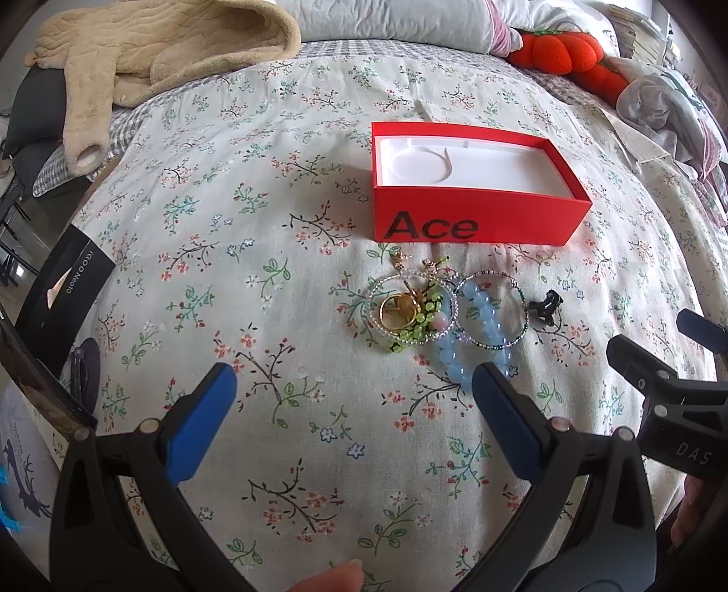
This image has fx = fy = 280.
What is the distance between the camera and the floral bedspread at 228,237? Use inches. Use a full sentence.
Measured from the camera, the floral bedspread at 228,237 is 8 in away.
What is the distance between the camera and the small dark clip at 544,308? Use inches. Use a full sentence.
Measured from the camera, the small dark clip at 544,308 is 6 in away.
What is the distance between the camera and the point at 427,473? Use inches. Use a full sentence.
Measured from the camera, the point at 427,473 is 5 in away.
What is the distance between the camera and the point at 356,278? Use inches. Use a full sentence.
Measured from the camera, the point at 356,278 is 8 in away.
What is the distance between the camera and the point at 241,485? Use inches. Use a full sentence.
Measured from the camera, the point at 241,485 is 5 in away.
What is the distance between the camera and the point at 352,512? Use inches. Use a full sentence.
Measured from the camera, the point at 352,512 is 5 in away.
